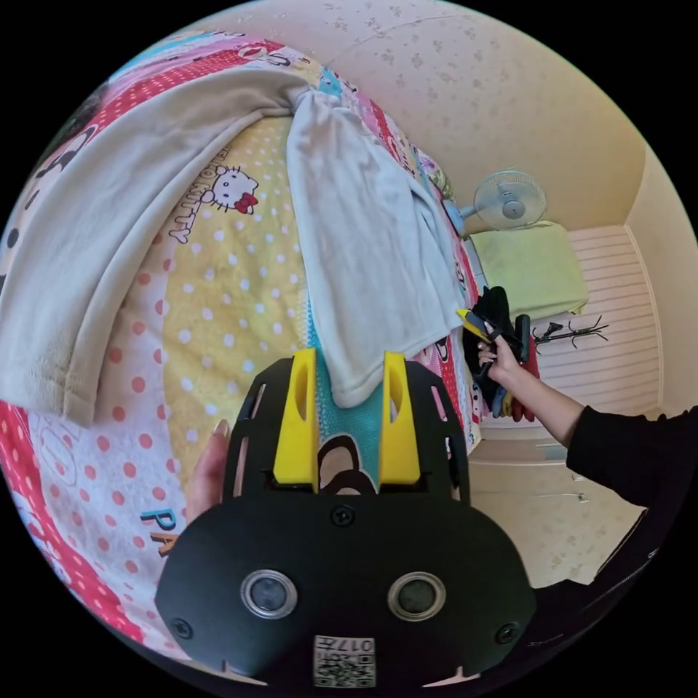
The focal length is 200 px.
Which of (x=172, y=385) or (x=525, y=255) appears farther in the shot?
(x=525, y=255)

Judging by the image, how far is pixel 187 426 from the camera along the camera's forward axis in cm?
9.8

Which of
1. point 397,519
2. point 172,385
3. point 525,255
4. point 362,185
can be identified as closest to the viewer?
point 397,519

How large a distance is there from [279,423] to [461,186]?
1.978 m

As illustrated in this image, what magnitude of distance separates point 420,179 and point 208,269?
3.650 ft

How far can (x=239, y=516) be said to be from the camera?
0.041m

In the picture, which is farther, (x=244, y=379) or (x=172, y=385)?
(x=244, y=379)

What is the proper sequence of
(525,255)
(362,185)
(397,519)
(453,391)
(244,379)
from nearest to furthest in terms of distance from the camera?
(397,519)
(244,379)
(362,185)
(453,391)
(525,255)

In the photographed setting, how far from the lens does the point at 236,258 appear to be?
142 mm

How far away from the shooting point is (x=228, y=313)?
0.439 ft

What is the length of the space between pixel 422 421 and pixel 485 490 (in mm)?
2031

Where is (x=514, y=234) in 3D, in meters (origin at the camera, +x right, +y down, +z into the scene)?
(1.776, -1.260, 1.595)

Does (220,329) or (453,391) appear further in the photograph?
(453,391)

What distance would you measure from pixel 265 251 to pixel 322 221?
0.092 meters

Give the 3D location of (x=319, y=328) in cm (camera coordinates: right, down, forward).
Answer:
(-2.7, -1.9, 19.1)

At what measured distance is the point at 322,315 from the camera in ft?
0.632

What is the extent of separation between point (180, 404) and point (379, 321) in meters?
0.238

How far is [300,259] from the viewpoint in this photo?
0.622ft

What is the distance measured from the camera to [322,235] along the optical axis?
0.696 ft

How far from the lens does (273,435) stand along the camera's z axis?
73 millimetres

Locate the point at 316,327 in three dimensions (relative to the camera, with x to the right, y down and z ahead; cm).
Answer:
(-3.0, -2.0, 19.0)

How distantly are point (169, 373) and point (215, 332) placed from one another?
0.041 m

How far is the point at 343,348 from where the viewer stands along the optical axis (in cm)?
20.6
